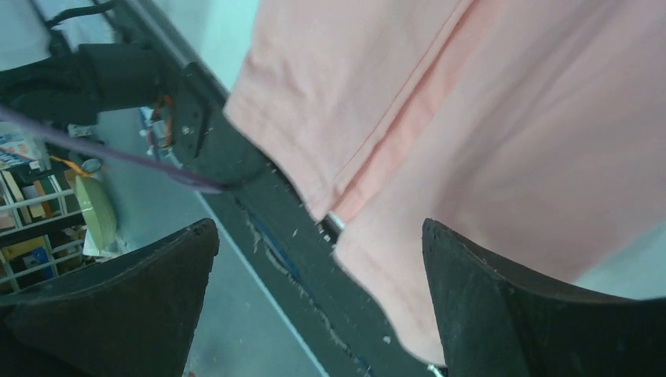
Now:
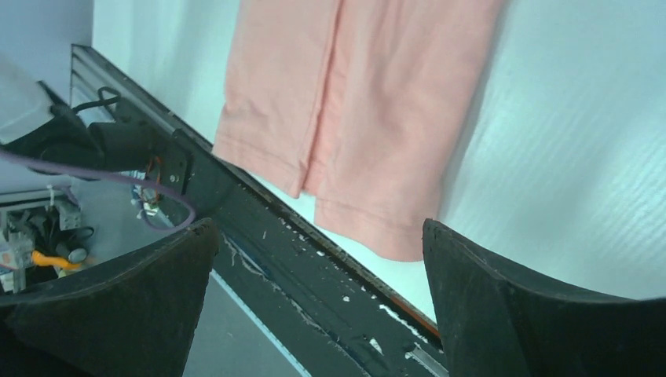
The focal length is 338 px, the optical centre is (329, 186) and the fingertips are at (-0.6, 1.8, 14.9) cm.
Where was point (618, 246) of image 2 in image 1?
out of view
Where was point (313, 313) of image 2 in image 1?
[343, 332]
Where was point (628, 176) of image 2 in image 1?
out of view
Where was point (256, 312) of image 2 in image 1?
[279, 302]
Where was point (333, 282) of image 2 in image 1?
[374, 317]
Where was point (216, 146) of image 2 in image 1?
[230, 106]
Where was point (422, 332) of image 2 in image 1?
out of view
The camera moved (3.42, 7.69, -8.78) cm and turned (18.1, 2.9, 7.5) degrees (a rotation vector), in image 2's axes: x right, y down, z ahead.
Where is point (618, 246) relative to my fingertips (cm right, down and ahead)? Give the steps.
In image 1: out of view, so can't triangulate
Estimated depth: about 16.8 cm
Right of the camera: about 14.6 cm
Down from the camera: about 3.0 cm
From the fingertips = (right, down, depth) - fingertips = (14.6, 3.0, 16.8) - (-0.6, 1.8, 14.9) = (15.2, 1.2, 1.9) cm
Between the fingers? no
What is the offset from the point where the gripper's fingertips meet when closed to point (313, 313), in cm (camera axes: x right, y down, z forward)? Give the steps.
In image 1: (343, 332)
Lens distortion: small
Corrected for the turn = (343, 332) rotated by (-18.1, -2.9, -7.5) degrees = (358, 481)
Disparity in y = 481 - 313 = 168 px
Pixels from centre = 481 - 186 = 295 px
Depth = (focal length * move down - pixels from centre * move ahead) / disparity = (338 * 7.69 - 295 * (-8.78)) / 168 = (2599.22 - (-2590.1)) / 168 = 5189.32 / 168 = 30.9 cm
Right of the camera = (x - centre x) * depth / focal length = (313 - 329) * 30.9 / 338 = -1.5 cm
Down from the camera = (y - centre y) * depth / focal length = (313 - 186) * 30.9 / 338 = 11.6 cm
From the fingertips = (right, down, depth) - fingertips = (-1.5, 11.6, 30.9) - (-0.6, 1.8, 14.9) = (-0.9, 9.8, 16.0) cm
Between the fingers? no
